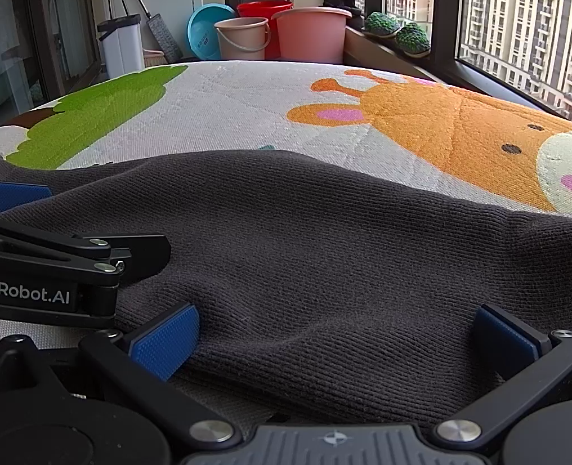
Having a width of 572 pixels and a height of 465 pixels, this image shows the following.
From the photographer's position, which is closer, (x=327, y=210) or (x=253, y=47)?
(x=327, y=210)

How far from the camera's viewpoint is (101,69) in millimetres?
2223

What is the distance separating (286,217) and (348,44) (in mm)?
2000

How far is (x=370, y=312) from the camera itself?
5.48 inches

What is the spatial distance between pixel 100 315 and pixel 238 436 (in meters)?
0.07

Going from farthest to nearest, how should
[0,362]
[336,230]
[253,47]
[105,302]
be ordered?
[253,47]
[336,230]
[105,302]
[0,362]

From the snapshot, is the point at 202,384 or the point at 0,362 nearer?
the point at 0,362

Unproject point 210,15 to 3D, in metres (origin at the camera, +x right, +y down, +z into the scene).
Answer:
(-0.462, -1.230, 2.171)

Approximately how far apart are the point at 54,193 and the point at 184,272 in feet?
0.44

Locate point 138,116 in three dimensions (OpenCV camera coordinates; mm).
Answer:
(-133, -100, 349)

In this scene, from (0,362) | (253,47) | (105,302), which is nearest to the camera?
(0,362)

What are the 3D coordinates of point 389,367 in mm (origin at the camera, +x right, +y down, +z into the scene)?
(31, 41, 120)

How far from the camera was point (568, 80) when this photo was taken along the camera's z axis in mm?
909

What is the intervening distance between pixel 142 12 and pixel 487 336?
2621 mm

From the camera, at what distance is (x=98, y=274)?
0.370 feet

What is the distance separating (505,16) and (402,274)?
1305 mm

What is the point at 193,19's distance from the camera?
7.090ft

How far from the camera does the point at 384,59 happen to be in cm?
161.1

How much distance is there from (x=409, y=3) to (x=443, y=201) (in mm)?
1773

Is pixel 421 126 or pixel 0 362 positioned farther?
pixel 421 126

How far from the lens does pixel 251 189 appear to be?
0.648 feet

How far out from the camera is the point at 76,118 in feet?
1.18

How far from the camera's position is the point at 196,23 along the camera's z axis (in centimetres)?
216.9
